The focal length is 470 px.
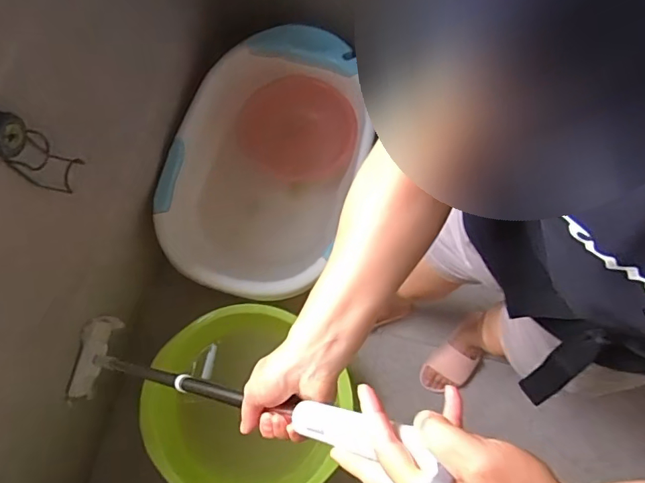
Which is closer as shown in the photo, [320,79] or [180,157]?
[180,157]

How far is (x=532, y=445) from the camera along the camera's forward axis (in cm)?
120.3

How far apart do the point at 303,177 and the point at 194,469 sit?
0.754 meters

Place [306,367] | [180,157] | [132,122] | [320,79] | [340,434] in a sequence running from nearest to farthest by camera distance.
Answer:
1. [340,434]
2. [306,367]
3. [132,122]
4. [180,157]
5. [320,79]

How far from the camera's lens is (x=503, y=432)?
123.6 centimetres

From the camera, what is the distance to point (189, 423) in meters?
0.950

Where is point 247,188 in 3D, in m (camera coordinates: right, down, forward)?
(-0.216, -0.147, 1.289)

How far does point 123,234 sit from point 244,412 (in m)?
0.797

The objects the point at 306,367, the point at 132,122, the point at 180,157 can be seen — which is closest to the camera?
the point at 306,367

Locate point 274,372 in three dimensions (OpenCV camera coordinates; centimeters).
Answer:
(-4.2, 11.1, 38.7)

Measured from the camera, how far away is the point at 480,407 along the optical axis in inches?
49.66

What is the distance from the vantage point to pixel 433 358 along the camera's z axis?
122.3 centimetres

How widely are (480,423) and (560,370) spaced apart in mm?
838

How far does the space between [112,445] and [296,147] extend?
3.061ft

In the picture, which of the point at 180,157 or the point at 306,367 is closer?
the point at 306,367

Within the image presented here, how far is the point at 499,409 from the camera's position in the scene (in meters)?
1.254

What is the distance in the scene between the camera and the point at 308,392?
15.50 inches

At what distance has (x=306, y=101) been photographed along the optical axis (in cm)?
135.3

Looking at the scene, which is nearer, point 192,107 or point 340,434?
point 340,434

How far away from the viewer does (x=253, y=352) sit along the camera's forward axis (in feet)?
3.665

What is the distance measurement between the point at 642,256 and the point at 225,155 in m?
1.123

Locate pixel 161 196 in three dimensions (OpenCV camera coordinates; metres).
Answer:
(-0.416, -0.115, 1.161)

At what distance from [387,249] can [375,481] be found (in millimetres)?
171
